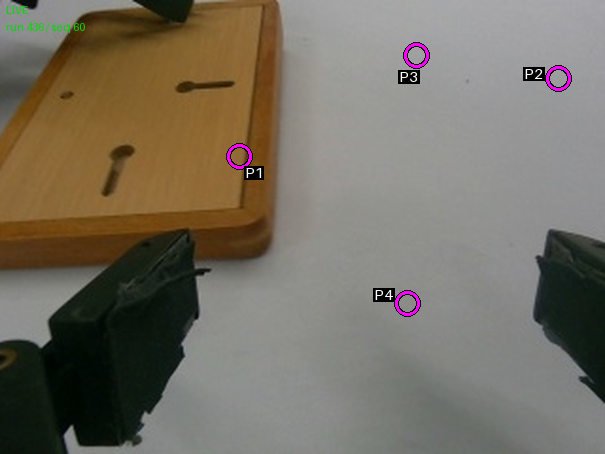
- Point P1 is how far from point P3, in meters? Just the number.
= 0.146
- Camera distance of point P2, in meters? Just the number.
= 0.223
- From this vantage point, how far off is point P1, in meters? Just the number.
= 0.168
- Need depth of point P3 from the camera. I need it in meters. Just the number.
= 0.247
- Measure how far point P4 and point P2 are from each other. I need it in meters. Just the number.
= 0.175
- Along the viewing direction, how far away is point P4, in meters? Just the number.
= 0.144
